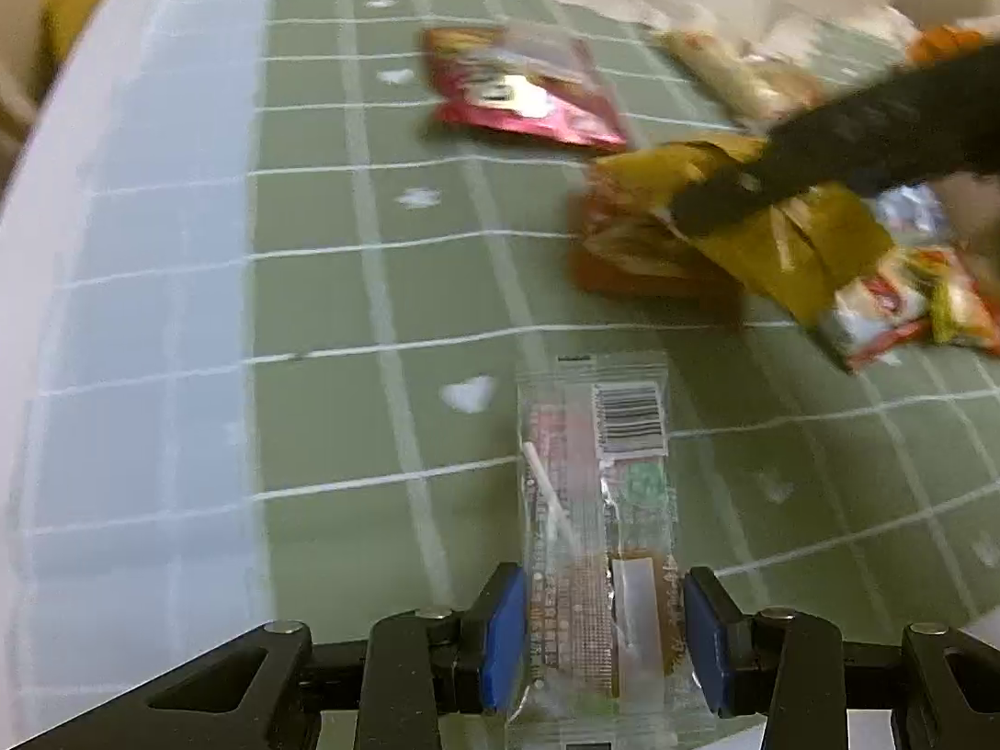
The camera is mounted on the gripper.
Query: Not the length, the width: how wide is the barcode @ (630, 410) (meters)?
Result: 0.017m
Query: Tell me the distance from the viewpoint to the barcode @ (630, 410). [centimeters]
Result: 16.8cm
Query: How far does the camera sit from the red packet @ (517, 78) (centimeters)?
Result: 30.1cm
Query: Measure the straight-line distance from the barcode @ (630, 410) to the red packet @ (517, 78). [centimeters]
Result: 21.5cm
